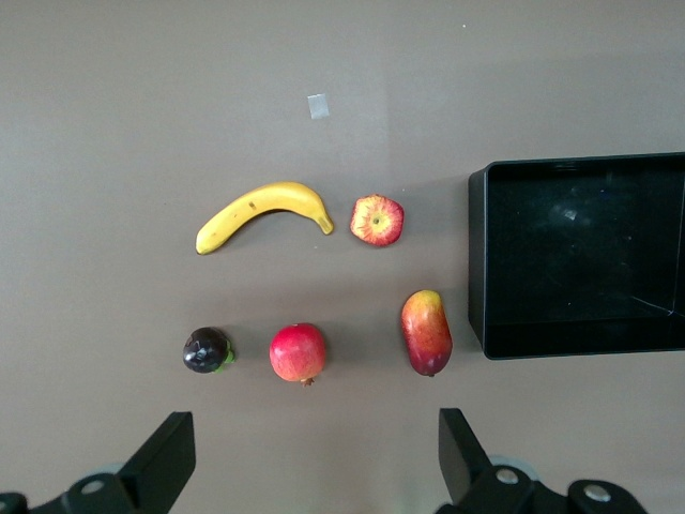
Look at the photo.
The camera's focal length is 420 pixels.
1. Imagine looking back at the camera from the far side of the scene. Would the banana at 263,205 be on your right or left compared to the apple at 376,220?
Right
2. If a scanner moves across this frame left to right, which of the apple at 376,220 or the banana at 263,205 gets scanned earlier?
The banana
